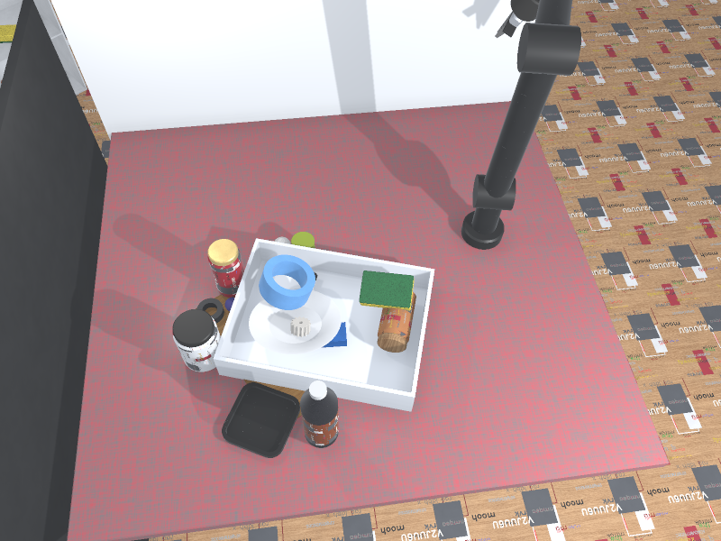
(1) Could you estimate how far the tray at (261, 419) is from the camera? In m, please.
Solution: 1.25 m
(2) Depth of the bottle at (320, 415) from the viewer? In m, please.
Solution: 1.10 m
(3) From where this photo was taken, how far away is the jar at (225, 266)? In m, please.
Solution: 1.30 m
(4) What's the distance from my viewpoint to the spot at pixel (522, 178)? In m, please.
Solution: 1.62 m
(5) does the camera sit more than 0.6 m from the spot at pixel (625, 449)
Solution: yes
(6) Along the viewing direction, how far away is the spot at pixel (387, 288)? In m, please.
Solution: 1.32 m
(7) Can you tell how far the spot at pixel (327, 446) is from the camera? In m, please.
Solution: 1.23 m
(8) Depth to the spot at pixel (576, 385), please. In m, please.
Solution: 1.31 m
